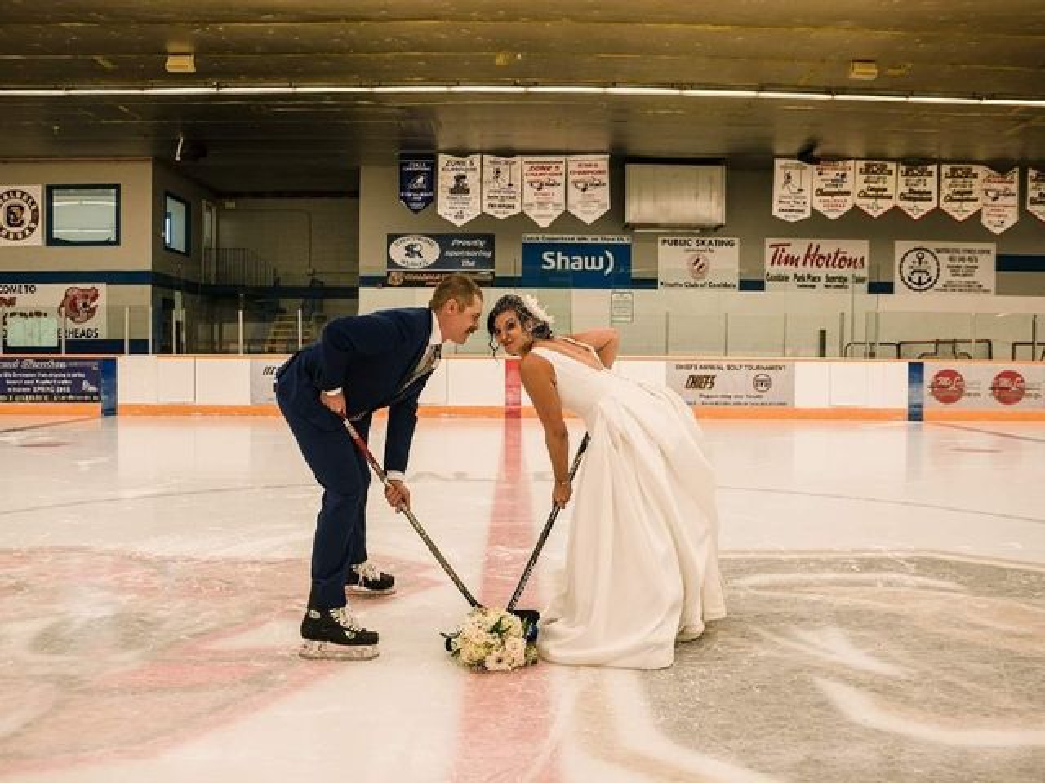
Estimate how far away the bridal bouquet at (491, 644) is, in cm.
302.7
